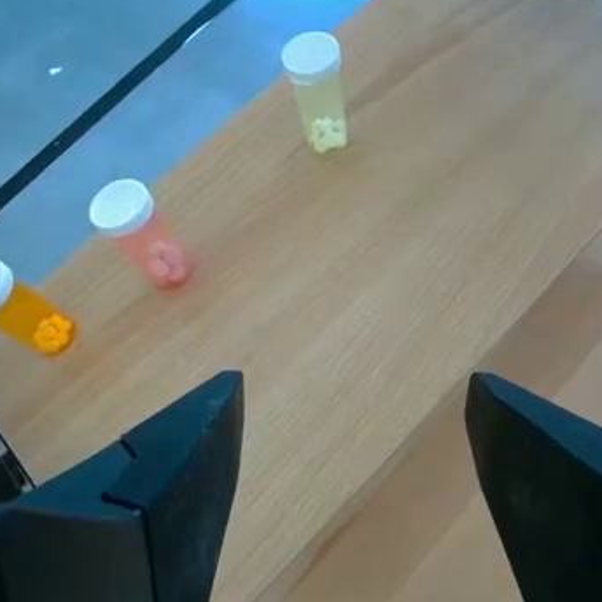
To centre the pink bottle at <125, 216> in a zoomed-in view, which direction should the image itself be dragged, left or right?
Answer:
Right
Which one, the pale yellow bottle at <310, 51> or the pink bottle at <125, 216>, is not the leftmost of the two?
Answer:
The pale yellow bottle
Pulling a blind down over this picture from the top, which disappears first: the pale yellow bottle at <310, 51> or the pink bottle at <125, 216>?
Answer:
The pale yellow bottle
